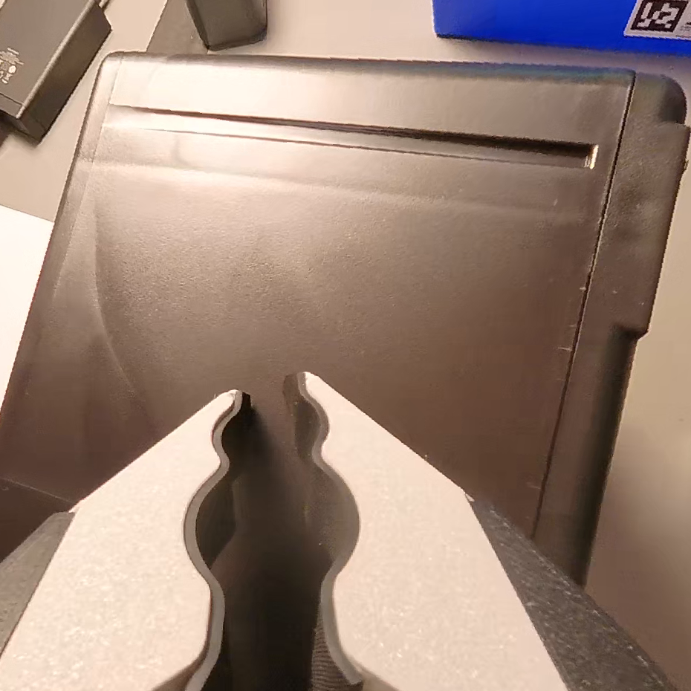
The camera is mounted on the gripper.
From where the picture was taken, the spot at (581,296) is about 6 in away.
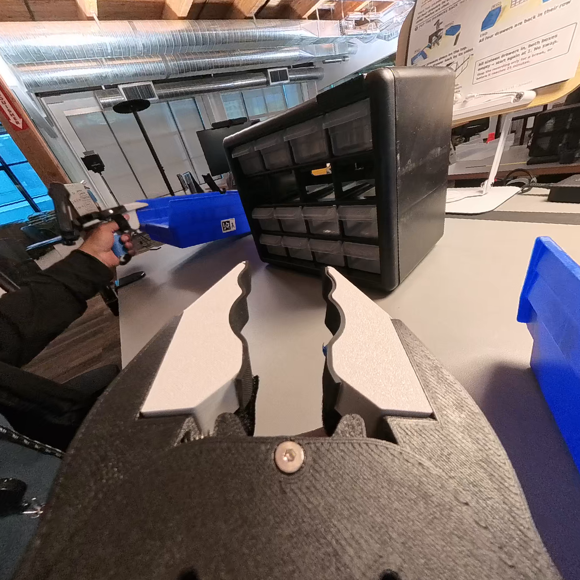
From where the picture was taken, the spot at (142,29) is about 138 in away.
